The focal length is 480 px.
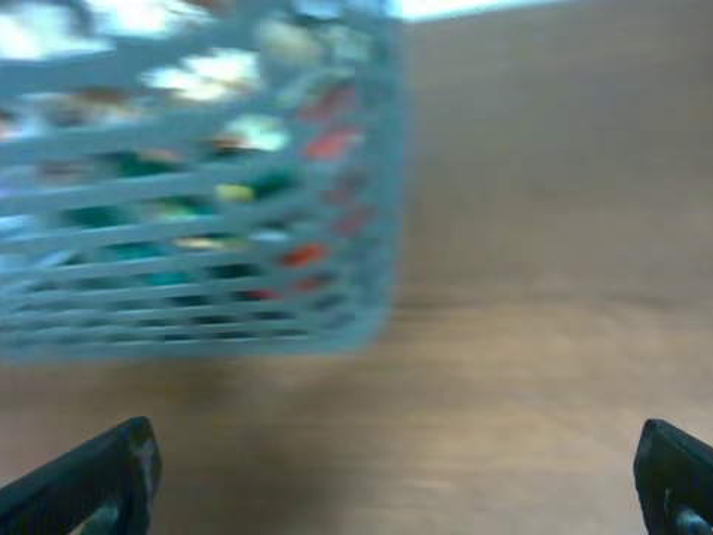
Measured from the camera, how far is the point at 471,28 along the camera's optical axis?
0.535 metres

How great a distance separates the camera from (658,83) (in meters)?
0.407

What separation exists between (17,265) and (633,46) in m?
0.524

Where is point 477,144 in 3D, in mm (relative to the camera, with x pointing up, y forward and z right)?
(107, 413, 106)

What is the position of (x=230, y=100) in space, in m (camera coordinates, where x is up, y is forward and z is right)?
(0.049, 0.144, -0.036)

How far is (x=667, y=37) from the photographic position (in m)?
0.444

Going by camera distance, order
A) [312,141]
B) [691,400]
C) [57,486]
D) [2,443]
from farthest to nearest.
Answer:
[2,443] → [691,400] → [312,141] → [57,486]

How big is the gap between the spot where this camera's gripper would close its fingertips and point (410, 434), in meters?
0.194

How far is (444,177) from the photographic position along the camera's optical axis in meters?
0.398

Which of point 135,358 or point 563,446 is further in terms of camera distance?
point 135,358

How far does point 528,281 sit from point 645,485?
0.790 feet

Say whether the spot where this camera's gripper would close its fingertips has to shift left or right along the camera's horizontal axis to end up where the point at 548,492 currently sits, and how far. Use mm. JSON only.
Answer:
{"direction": "right", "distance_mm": 92}

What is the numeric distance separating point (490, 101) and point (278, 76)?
0.351 metres

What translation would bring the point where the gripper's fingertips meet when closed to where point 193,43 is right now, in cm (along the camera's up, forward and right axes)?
(9.3, 3.4, -5.0)

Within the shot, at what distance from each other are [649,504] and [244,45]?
0.143 meters

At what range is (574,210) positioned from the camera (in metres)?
0.344

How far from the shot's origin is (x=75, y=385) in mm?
360

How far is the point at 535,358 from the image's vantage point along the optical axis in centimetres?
28.5

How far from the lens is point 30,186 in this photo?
0.588 ft

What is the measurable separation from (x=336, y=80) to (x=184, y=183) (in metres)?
0.063

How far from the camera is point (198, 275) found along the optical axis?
0.224 meters

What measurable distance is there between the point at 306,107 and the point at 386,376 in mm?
190

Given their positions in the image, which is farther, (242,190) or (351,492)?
(351,492)

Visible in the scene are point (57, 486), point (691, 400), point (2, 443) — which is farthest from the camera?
point (2, 443)

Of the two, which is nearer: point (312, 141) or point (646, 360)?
point (312, 141)

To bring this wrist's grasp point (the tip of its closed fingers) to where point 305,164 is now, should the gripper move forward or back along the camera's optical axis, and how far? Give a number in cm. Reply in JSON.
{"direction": "forward", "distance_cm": 8.1}

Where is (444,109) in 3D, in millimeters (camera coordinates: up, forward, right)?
(151, 455, 85)
